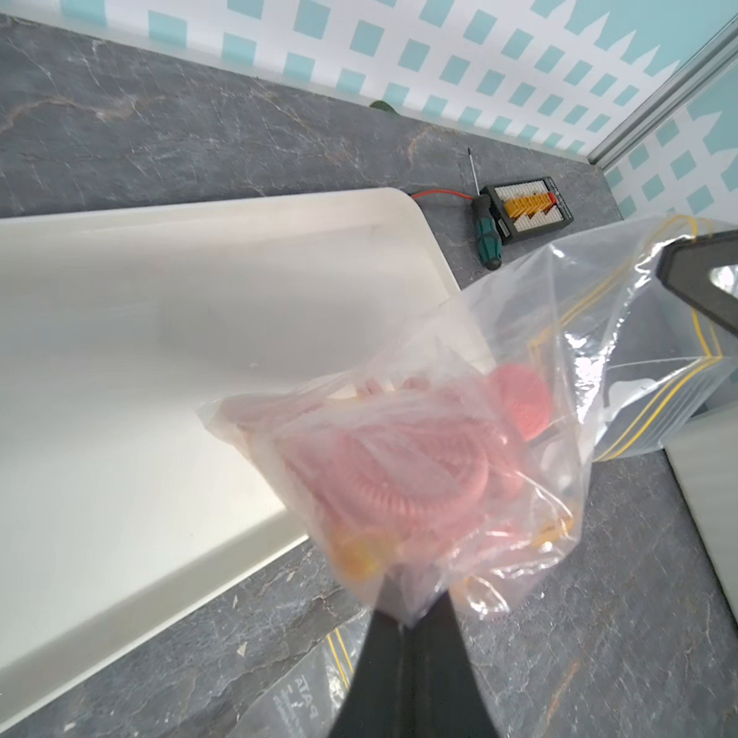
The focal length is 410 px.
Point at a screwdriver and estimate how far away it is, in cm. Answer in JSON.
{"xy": [480, 206], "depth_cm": 46.5}
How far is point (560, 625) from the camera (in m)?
0.34
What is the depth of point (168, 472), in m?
0.24
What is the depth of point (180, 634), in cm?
22.4
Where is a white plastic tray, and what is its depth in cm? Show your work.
Position in the image: (37, 511)
Edge pixels: (113, 211), (147, 636)
Span in the image = √((147 - 113)² + (636 - 211)²) = 426 px
True span ≈ 23.1 cm
Depth = focal length · true span / span in the image = 410 · 23.1 / 426 = 22.2 cm
